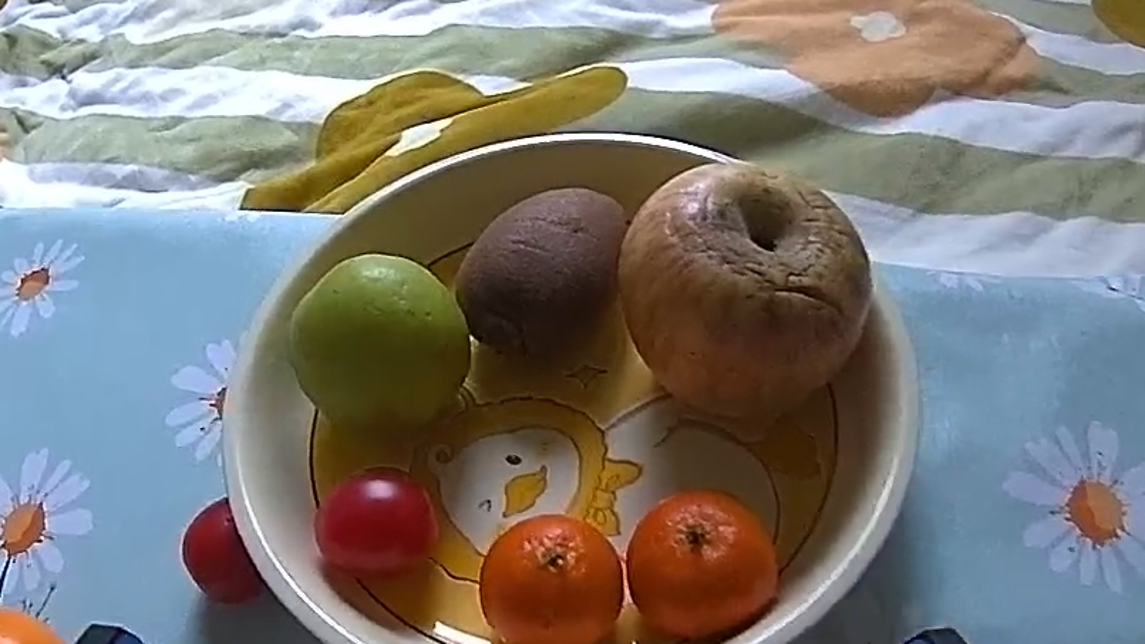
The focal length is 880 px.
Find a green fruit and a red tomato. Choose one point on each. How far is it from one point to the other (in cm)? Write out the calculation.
Green fruit: at (381, 353), depth: about 24.5 cm
Red tomato: at (373, 526), depth: about 22.8 cm
Offset in the image plane: about 4.7 cm
Depth offset = 24.5 - 22.8 = 1.7 cm
Total distance = sqrt(offset in the image plane^2 + depth offset^2) = sqrt(4.7^2 + 1.7^2) = 5.0 cm
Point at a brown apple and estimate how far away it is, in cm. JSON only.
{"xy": [744, 283], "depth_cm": 21.2}
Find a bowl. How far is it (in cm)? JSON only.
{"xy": [586, 437], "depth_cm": 26.4}
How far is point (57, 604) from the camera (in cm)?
26.0
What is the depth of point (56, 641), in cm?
22.7
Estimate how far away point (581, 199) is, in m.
0.277
